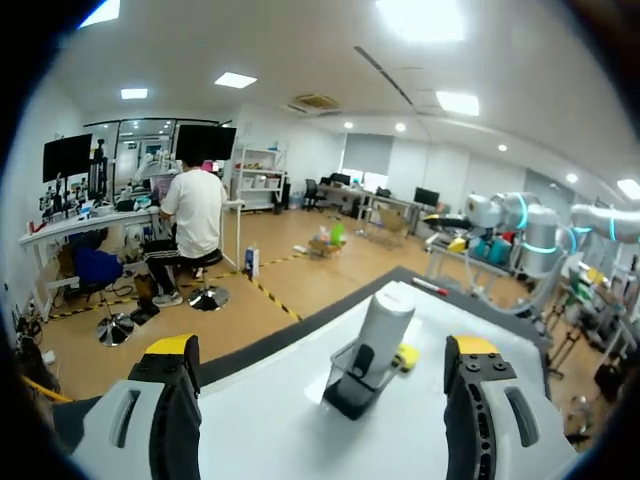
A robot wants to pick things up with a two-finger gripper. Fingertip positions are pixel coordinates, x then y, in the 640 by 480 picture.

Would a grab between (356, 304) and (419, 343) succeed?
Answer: Yes

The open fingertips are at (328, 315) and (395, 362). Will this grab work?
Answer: No

